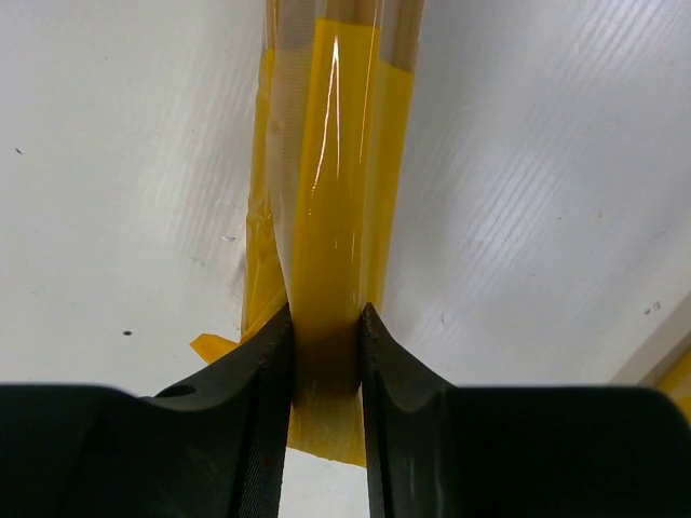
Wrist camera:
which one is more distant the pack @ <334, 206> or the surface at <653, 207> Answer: The surface at <653, 207>
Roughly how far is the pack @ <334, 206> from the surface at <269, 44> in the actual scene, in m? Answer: 0.093 m
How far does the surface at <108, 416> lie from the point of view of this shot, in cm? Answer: 3.4 cm
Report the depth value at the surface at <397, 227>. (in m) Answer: 0.197 m
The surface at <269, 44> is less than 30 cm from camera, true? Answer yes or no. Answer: Yes
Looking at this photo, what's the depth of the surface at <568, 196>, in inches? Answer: 7.5 in
